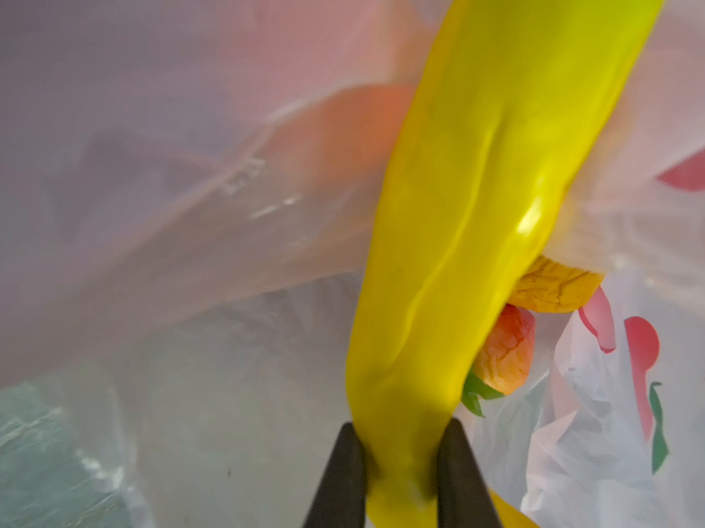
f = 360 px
the green leaf at (478, 390) vs pixel (37, 417), which is further away
Reply in plain English.
=> the green leaf at (478, 390)
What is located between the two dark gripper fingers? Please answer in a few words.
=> A glossy yellow object
What's the extra depth of pixel (62, 234) beyond pixel (347, 470)? Reply in plain English.
=> It's 3.5 centimetres deeper.
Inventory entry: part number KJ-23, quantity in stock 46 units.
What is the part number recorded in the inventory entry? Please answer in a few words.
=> KJ-23
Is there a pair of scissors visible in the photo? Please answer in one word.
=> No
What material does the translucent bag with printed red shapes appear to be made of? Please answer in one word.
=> Plastic
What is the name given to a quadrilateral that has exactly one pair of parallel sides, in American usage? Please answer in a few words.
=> A trapezoid
